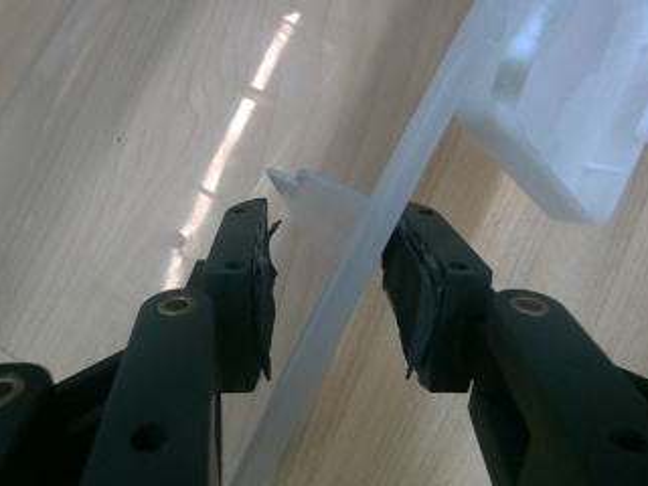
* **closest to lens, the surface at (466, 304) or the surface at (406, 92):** surface at (466, 304)
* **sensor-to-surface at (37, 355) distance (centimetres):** 16.5
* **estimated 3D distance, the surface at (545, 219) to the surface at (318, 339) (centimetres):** 11.5
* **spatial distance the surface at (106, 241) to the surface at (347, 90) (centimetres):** 11.4
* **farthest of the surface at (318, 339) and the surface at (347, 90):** surface at (347, 90)
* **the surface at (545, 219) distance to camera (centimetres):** 16.0
